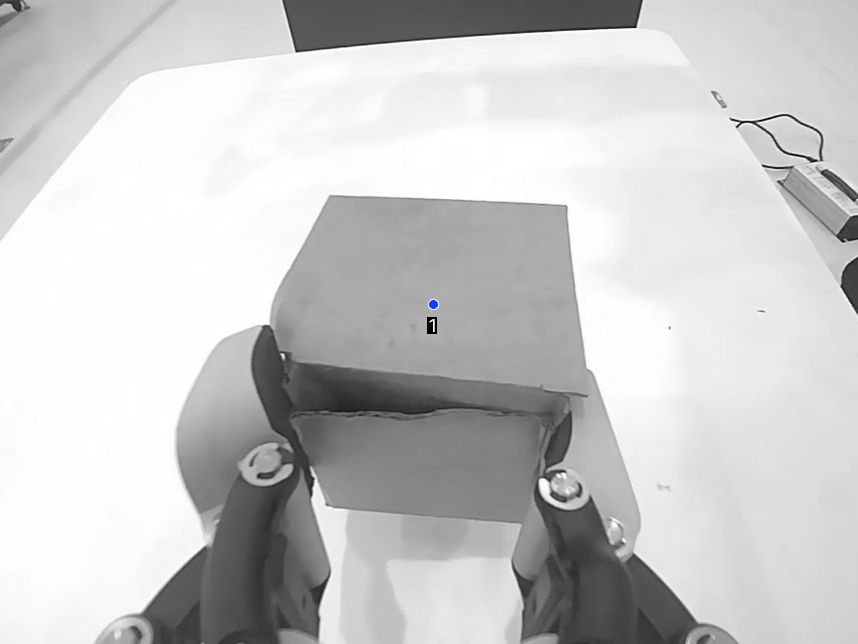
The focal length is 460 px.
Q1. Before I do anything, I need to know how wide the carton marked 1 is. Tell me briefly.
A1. 71 mm or so.

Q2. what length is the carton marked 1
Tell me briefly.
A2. Roughly 103 mm at its longest.

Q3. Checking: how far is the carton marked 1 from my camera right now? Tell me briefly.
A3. Close to 119 mm.

